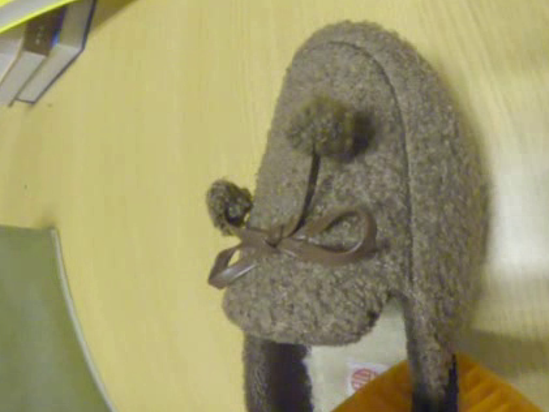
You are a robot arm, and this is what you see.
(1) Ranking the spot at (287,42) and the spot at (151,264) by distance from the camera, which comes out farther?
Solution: the spot at (151,264)
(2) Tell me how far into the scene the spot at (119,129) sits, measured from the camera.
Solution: 34.4 centimeters
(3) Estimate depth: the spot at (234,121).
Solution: 25.1 centimeters
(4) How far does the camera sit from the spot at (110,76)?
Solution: 37.6 centimeters
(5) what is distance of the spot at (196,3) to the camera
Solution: 30.1 centimeters
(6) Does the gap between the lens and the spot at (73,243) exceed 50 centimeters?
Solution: no
